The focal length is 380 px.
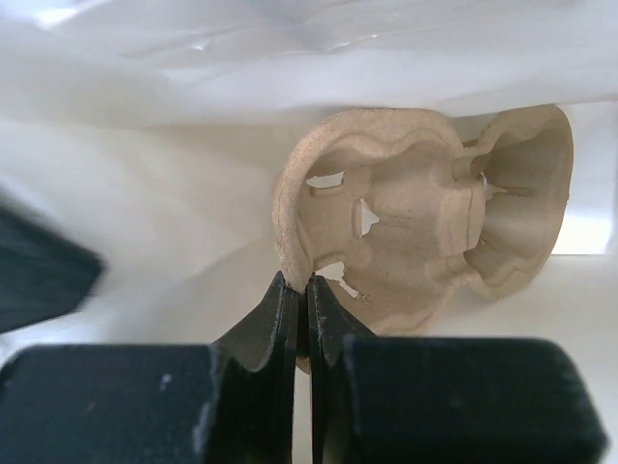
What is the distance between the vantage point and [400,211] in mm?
173

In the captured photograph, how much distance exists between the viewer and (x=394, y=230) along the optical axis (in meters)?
0.18

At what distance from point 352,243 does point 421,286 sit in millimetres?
39

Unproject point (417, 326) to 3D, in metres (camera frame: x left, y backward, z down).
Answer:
(-0.049, -0.172, 0.042)

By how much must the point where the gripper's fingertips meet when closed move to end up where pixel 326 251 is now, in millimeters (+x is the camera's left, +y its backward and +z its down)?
(-10, -7, -11)

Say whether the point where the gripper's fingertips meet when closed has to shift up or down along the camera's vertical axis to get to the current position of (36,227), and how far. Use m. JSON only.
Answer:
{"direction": "up", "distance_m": 0.019}

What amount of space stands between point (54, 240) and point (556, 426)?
0.09 meters

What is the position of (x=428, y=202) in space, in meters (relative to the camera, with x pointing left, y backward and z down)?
(-0.053, -0.170, -0.014)

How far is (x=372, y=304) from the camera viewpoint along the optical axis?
164 mm

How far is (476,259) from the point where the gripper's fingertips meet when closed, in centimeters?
12.1

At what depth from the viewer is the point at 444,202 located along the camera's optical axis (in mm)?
169

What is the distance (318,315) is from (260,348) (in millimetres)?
25

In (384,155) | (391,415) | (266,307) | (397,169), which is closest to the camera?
(391,415)

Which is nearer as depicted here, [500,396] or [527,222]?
[500,396]

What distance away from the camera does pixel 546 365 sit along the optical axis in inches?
1.30

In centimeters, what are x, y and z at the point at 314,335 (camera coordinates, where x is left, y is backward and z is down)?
(-0.1, -8.6, 2.3)

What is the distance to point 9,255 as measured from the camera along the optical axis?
70 mm

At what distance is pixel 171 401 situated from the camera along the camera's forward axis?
3.1 cm

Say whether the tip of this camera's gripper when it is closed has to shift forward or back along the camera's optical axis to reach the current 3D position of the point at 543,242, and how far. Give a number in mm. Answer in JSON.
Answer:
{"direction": "forward", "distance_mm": 67}

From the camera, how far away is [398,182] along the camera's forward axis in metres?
0.17

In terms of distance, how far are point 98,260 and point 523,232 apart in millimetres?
217

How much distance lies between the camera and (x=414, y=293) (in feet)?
0.58

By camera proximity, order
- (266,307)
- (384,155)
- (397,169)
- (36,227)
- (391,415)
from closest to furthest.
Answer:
(391,415) → (36,227) → (266,307) → (384,155) → (397,169)

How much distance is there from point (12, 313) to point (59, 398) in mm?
55

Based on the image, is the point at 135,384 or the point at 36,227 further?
the point at 36,227

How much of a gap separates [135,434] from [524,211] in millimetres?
233
